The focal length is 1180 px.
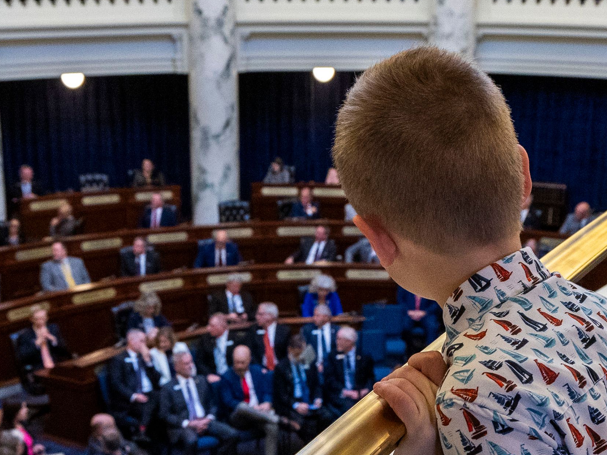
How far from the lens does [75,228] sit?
14.8 metres

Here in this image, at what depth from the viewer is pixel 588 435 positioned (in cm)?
109

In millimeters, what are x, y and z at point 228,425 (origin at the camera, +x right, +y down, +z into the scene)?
(-602, 1595, 9403)

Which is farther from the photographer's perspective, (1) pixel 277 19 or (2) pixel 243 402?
(1) pixel 277 19

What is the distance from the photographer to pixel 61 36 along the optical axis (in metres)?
15.4

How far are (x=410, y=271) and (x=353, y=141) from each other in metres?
0.15

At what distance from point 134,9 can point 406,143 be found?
1494 centimetres

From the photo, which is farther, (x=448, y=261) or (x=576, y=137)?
(x=576, y=137)

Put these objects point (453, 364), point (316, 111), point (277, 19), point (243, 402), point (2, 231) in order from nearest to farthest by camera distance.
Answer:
point (453, 364) < point (243, 402) < point (2, 231) < point (277, 19) < point (316, 111)

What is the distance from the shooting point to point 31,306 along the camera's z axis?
11056 millimetres

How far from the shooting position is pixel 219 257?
1254cm

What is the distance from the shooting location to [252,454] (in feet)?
32.5

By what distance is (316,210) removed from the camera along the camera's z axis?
47.8ft

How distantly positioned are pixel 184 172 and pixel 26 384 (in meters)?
9.42

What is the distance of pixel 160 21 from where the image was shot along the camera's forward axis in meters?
15.7

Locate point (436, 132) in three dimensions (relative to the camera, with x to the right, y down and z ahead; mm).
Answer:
(121, -86, 1111)

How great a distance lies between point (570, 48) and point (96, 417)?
1011cm

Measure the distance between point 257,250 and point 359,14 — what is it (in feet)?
13.7

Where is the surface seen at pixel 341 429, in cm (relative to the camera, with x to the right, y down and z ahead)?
(4, 19, 113)

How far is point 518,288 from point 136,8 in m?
14.9

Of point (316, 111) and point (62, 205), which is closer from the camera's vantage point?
point (62, 205)

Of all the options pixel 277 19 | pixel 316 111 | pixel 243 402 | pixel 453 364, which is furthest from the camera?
pixel 316 111

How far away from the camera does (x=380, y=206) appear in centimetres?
114
